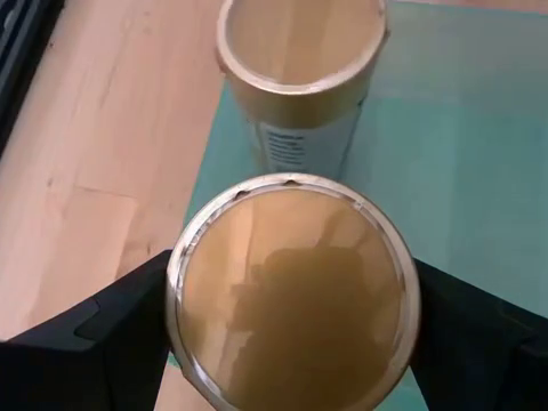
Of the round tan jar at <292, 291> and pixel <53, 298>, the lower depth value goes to the round tan jar at <292, 291>.
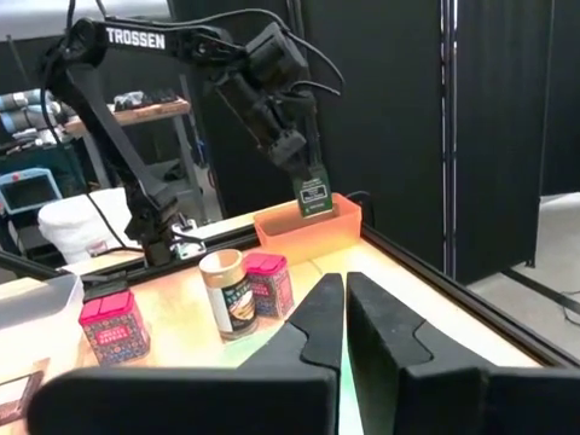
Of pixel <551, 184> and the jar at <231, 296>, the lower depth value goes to the jar at <231, 296>.
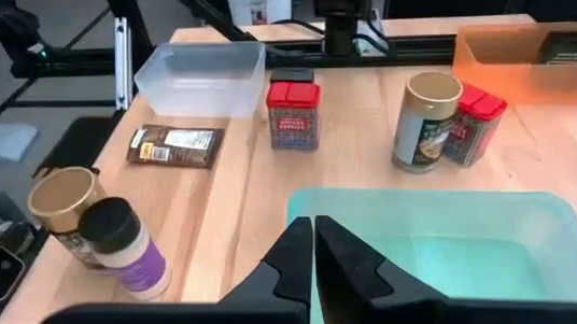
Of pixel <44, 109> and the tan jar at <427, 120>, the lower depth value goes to the tan jar at <427, 120>.
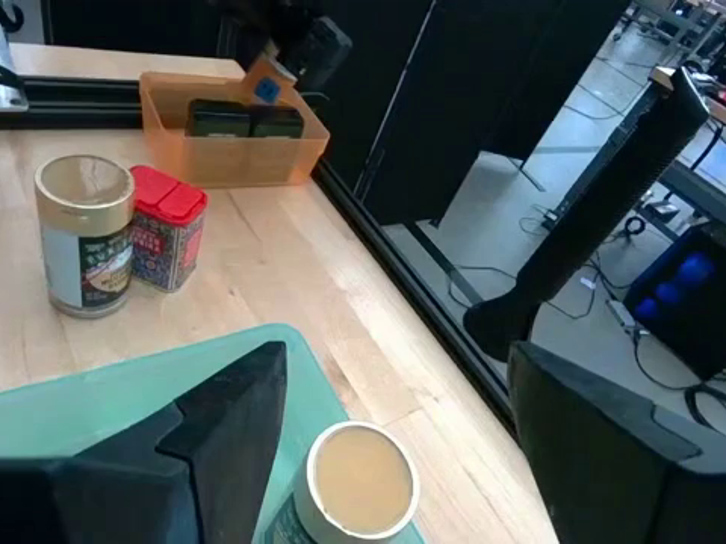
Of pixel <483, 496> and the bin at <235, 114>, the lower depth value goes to pixel <483, 496>.
